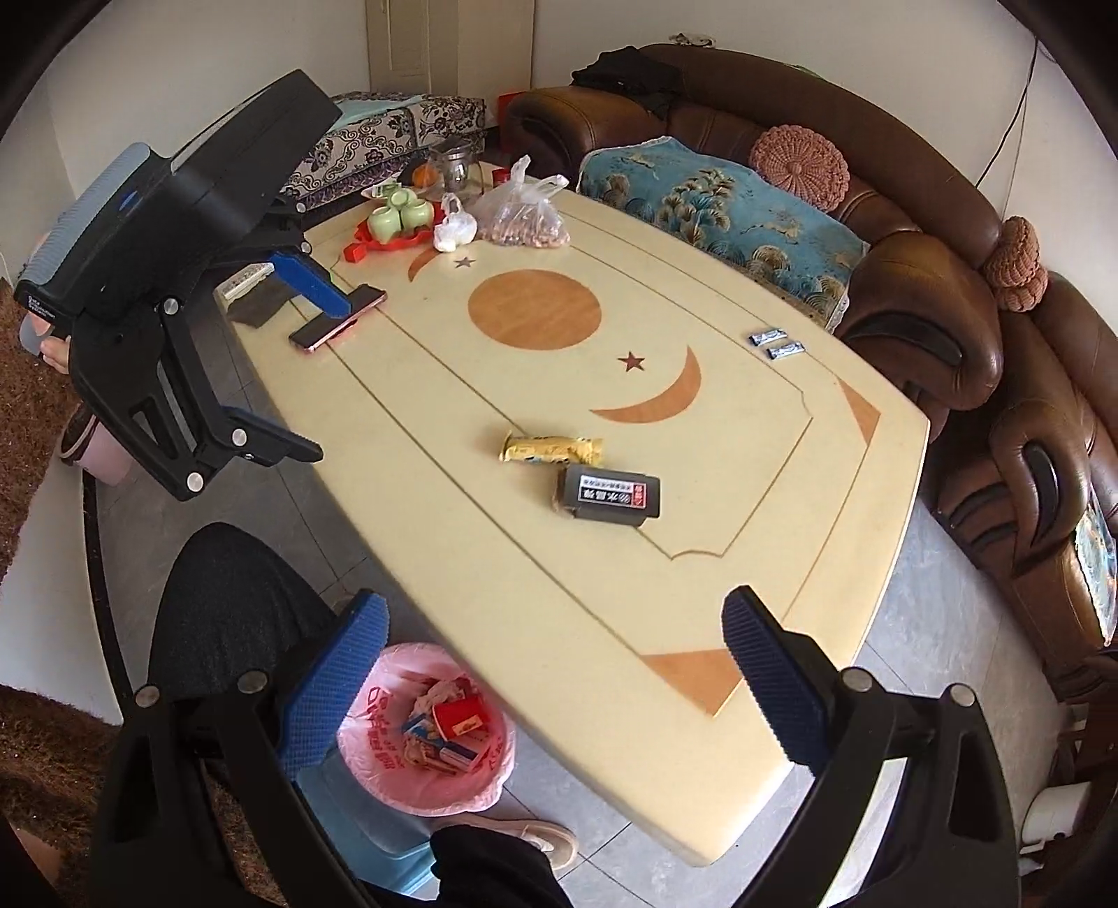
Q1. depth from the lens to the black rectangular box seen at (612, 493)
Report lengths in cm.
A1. The depth is 43.3 cm.

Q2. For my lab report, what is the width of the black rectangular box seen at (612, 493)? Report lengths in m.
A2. Around 0.054 m, I'd say.

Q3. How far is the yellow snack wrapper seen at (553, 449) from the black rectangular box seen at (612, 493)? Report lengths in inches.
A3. Roughly 3.1 in in a straight line.

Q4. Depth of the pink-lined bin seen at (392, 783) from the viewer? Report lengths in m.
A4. It's about 0.468 m away.

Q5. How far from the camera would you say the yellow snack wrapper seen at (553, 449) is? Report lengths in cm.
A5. That's 45.1 cm.

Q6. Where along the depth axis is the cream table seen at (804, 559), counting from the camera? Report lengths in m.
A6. 0.429 m, roughly.

